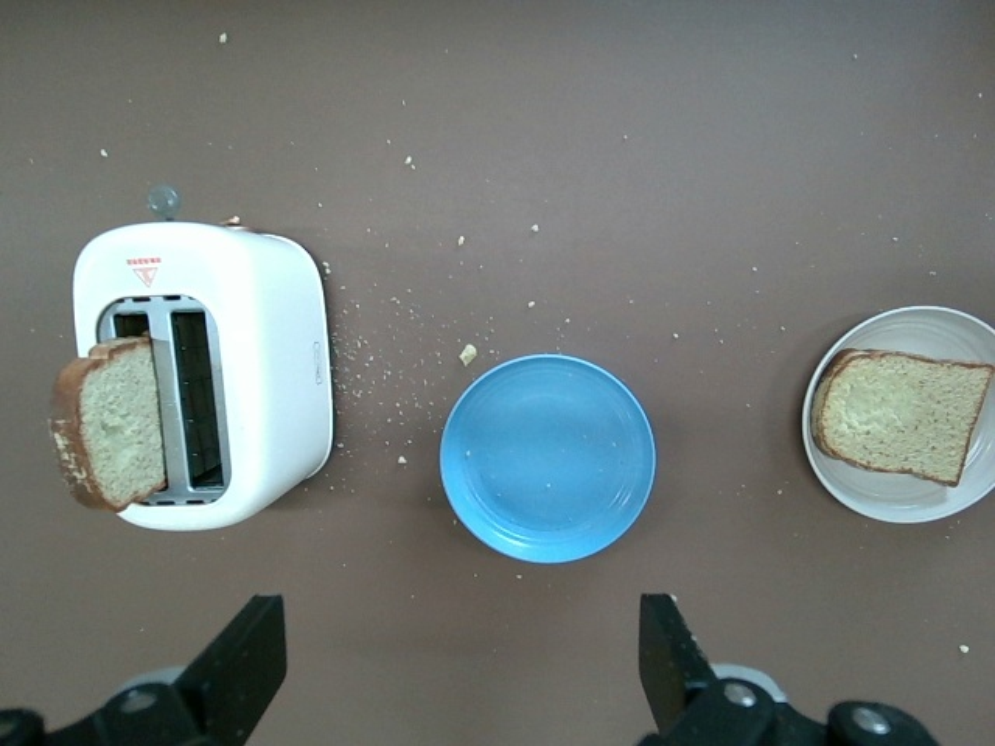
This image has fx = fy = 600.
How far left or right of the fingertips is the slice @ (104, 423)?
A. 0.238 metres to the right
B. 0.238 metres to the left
B. 0.238 metres to the left
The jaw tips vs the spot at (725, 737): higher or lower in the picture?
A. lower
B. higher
B. higher
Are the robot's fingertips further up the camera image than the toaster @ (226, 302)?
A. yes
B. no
B. no
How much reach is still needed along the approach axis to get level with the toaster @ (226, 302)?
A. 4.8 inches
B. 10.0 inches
B. 10.0 inches
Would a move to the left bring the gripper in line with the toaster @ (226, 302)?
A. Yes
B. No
A. Yes
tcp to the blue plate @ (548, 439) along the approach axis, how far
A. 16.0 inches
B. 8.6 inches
A. 16.0 inches
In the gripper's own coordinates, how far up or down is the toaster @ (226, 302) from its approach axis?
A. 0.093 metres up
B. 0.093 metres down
A. 0.093 metres up
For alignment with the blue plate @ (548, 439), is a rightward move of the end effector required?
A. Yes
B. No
A. Yes
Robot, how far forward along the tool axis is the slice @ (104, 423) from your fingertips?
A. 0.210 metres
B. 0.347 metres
A. 0.210 metres
